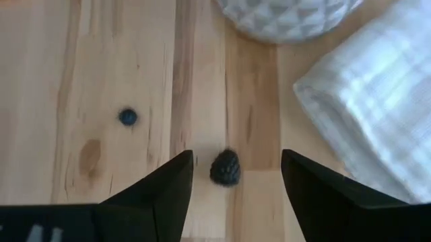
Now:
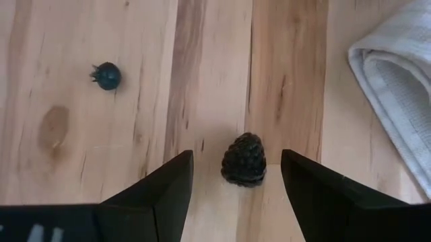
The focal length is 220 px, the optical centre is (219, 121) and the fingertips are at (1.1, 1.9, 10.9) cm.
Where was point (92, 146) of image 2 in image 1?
[118, 166]
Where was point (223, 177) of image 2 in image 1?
[212, 180]
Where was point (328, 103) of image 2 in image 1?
[284, 123]
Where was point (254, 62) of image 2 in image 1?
[229, 98]
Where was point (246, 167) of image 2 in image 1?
[228, 173]
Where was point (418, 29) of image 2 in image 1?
[329, 73]
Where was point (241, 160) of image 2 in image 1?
[223, 168]
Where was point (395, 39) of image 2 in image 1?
[317, 79]
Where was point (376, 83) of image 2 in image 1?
[314, 107]
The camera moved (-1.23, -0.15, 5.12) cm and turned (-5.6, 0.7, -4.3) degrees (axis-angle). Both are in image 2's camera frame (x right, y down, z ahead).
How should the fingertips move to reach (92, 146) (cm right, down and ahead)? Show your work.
In image 1: (118, 166)
Lens distortion: small
With the camera's turn undone = (118, 166) rotated by (5.6, -0.7, 4.3) degrees = (114, 136)
Disparity in x = 114 − 92 = 22 px
Pixels from centre = 114 − 219 = -105 px
Depth = (focal length × move right − pixels from centre × move ahead) / disparity = (220 × (-1.23) − (-105) × 5.12) / 22 = (-270.6 − (-537.6)) / 22 = 267 / 22 = 12.1 cm
Right of the camera = (x − centre x) × depth / focal length = (92 − 219) × 12.1 / 220 = -7.0 cm
Down from the camera = (y − centre y) × depth / focal length = (146 − 121) × 12.1 / 220 = 1.4 cm
Offset = (right, down, depth) − fingertips = (-7.0, 1.4, 12.1) − (1.1, 1.9, 10.9) = (-8.1, -0.5, 1.2) cm
Between the fingers? no
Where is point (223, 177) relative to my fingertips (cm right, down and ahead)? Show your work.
In image 1: (212, 180)
Lens distortion: small
With the camera's turn undone = (212, 180) rotated by (5.6, -0.7, 4.3) degrees = (206, 157)
Disparity in y = 157 − 177 = -20 px
Pixels from centre = 157 − 121 = 36 px
Depth = (focal length × move down − pixels from centre × move ahead) / disparity = (220 × (-0.15) − 36 × 5.12) / (-20) = (-33 − 184.32) / (-20) = -217.32 / (-20) = 10.9 cm
Right of the camera = (x − centre x) × depth / focal length = (223 − 219) × 10.9 / 220 = 0.2 cm
Down from the camera = (y − centre y) × depth / focal length = (177 − 121) × 10.9 / 220 = 2.8 cm
Offset = (right, down, depth) − fingertips = (0.2, 2.8, 10.9) − (1.1, 1.9, 10.9) = (-0.9, 0.9, 0.0) cm
Between the fingers? yes
